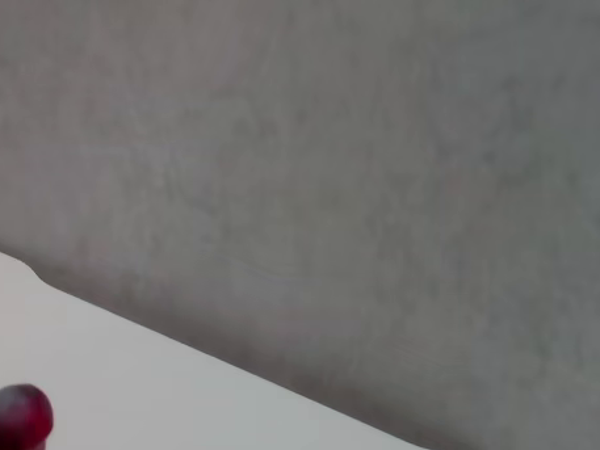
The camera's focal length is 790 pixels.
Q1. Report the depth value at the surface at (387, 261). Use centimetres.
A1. About 55.7 cm.

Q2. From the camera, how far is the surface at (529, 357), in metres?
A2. About 0.530 m.

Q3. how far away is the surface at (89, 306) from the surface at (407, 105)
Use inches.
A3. About 11.6 in.

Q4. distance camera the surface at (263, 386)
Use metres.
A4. About 0.567 m.

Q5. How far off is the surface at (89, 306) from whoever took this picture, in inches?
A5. About 24.7 in.

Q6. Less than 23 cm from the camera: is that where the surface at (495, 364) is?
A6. No.

